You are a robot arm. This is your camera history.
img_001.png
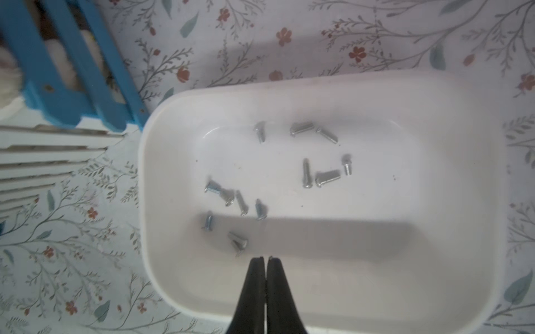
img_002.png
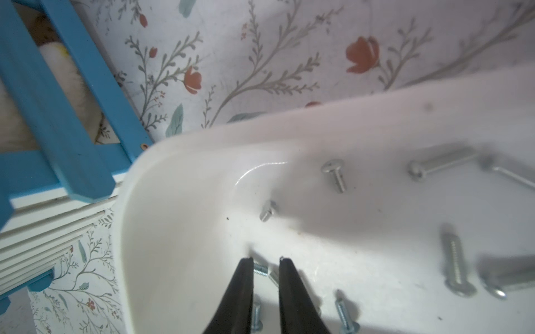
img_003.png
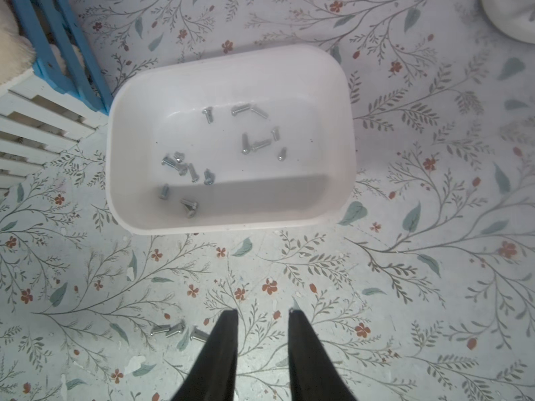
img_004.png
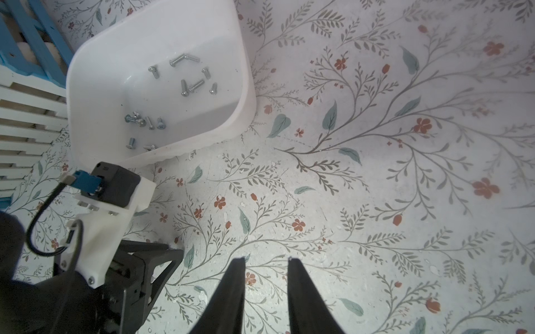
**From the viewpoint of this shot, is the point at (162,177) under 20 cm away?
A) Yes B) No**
B

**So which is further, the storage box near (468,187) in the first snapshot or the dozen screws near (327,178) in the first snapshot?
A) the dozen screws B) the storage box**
A

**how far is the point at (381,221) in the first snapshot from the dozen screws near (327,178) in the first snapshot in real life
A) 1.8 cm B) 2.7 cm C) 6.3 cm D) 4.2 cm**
C

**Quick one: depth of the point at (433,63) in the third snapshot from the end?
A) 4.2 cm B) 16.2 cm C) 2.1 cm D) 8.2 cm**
D

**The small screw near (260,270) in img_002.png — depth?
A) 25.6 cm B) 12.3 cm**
B

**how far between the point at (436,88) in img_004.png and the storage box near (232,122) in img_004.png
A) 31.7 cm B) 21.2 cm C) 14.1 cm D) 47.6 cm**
B

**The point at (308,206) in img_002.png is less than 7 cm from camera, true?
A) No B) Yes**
A

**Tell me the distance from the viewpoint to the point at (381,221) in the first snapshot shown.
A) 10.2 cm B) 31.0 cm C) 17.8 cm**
C

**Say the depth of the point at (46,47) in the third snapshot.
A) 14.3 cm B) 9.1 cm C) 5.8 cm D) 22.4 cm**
D

